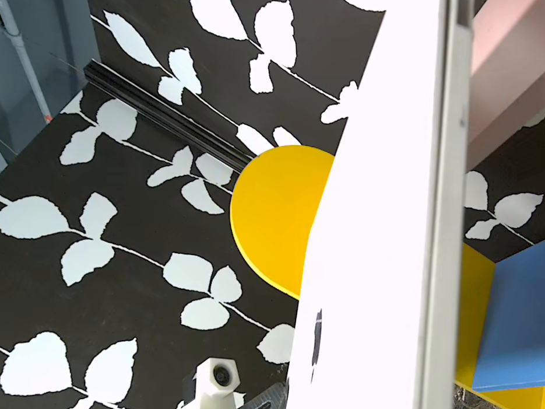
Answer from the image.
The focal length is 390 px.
Let me know the depth of point x=530, y=212. Report lengths in centimeters. Number only.
63
Camera distance of point x=456, y=86? Report lengths in centimeters. Number only.
7
is point x=248, y=44 nearer to camera compared to point x=157, y=223
yes
At what distance from the camera does point x=99, y=402 appear? Report lengths in centimeters. Number only.
71
For point x=98, y=3 and point x=281, y=189, whose distance to the camera is larger?
point x=98, y=3
